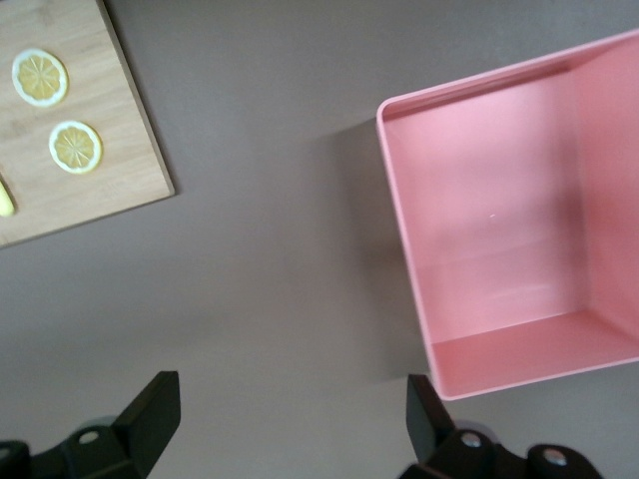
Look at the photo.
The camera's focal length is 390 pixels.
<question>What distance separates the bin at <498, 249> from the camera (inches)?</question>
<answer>18.8</answer>
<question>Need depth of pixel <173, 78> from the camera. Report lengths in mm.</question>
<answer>433</answer>
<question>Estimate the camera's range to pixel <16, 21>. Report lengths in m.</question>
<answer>0.409</answer>
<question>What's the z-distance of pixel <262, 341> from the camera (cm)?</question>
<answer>51.6</answer>
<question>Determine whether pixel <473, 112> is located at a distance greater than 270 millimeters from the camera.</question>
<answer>Yes</answer>
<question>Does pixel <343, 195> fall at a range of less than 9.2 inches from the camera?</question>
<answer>No</answer>
